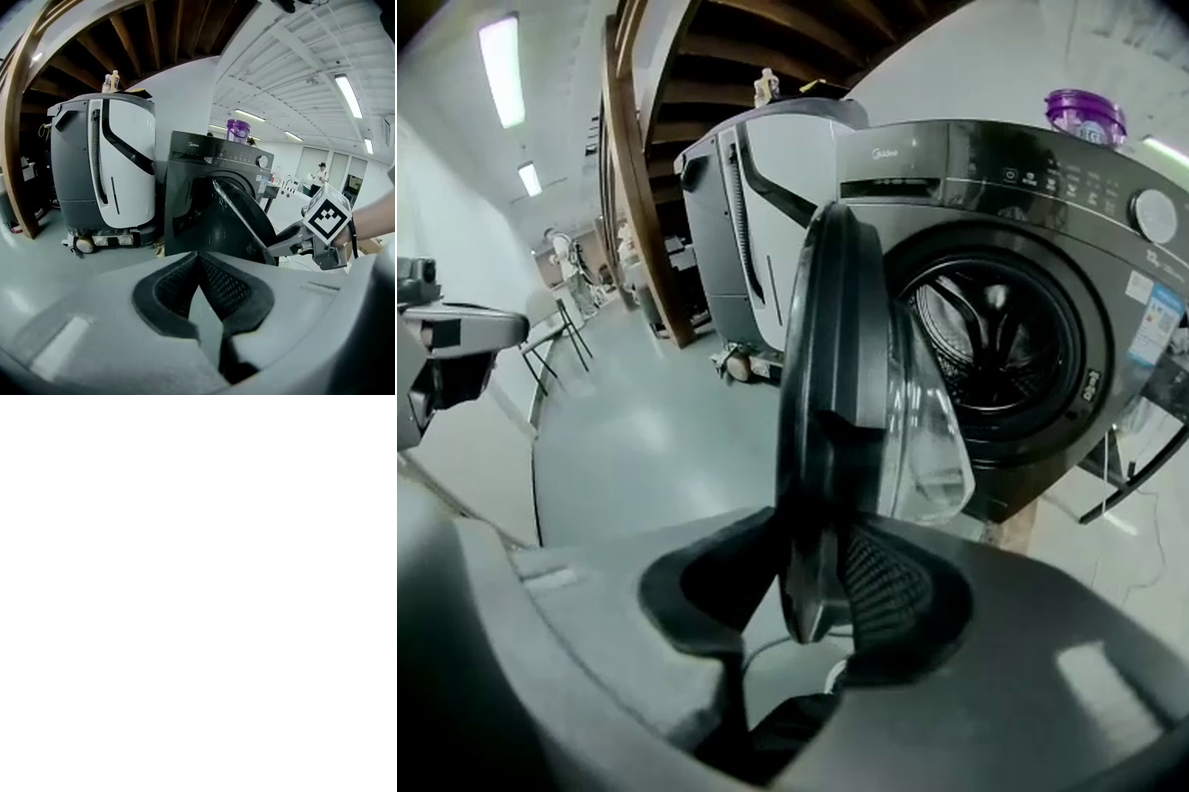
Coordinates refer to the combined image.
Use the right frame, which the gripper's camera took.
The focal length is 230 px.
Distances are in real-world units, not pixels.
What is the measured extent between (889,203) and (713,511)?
0.908m

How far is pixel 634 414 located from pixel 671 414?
260 mm

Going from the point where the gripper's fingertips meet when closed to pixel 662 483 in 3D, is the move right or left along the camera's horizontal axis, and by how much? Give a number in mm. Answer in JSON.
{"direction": "left", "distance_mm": 507}

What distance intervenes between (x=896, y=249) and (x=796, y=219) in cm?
38.6

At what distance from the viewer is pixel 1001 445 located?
0.363 meters

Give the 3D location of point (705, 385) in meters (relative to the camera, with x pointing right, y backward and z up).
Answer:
(-0.467, -1.217, 0.053)

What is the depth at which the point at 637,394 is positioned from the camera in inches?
49.91

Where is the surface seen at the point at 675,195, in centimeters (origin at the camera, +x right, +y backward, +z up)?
(-89.5, -132.2, 146.6)

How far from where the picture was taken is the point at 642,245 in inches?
43.60

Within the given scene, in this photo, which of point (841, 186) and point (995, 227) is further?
point (841, 186)

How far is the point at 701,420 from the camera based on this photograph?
40.71 inches

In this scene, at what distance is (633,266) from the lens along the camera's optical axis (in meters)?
1.368

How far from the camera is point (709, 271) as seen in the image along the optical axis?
850 millimetres

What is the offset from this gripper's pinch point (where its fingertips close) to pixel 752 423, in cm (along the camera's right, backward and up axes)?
(-17.4, -87.2, -6.1)

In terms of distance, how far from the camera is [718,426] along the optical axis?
3.265 ft

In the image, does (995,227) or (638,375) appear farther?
(638,375)

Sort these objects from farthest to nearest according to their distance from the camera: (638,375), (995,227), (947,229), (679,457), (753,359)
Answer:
(638,375) > (753,359) > (679,457) > (947,229) > (995,227)

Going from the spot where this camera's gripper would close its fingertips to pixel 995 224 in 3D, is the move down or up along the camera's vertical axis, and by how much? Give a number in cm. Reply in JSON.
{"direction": "up", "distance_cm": 27.9}

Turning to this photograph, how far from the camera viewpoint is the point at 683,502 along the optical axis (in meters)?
0.752

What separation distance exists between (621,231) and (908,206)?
76.19 inches

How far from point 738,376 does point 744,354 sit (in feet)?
0.414

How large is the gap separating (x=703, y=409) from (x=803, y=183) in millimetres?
973

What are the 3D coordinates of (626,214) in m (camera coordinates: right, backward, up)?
(-0.973, -0.994, 1.035)

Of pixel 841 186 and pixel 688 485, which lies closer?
pixel 841 186

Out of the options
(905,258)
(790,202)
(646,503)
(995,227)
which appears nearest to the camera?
(995,227)

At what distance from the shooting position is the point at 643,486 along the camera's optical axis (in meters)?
0.814

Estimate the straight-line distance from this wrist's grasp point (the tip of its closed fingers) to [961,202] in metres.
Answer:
0.402
